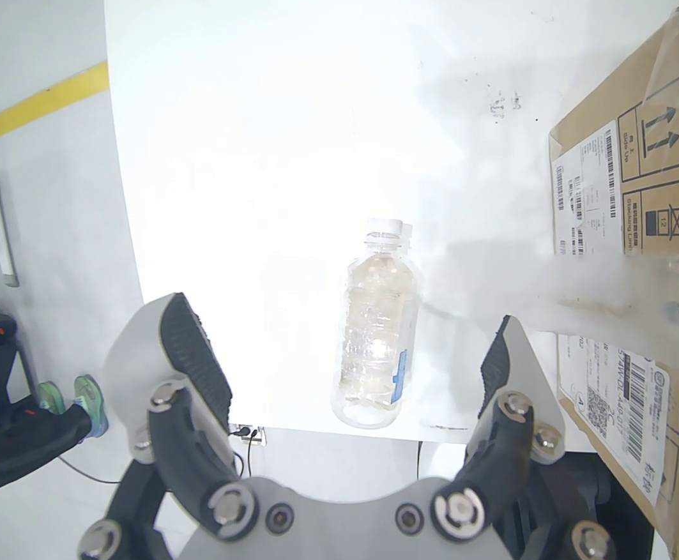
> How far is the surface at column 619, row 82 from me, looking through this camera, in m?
The camera is 0.136 metres from the surface at column 619, row 82.
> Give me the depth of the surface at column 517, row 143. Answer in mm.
Close to 253 millimetres.
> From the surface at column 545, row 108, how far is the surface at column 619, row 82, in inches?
About 4.8 inches.
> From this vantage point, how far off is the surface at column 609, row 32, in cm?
Its depth is about 22.3 centimetres.
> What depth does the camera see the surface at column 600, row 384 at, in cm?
Roughly 18.3 centimetres from the viewpoint.
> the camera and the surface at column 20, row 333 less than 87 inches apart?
Yes.
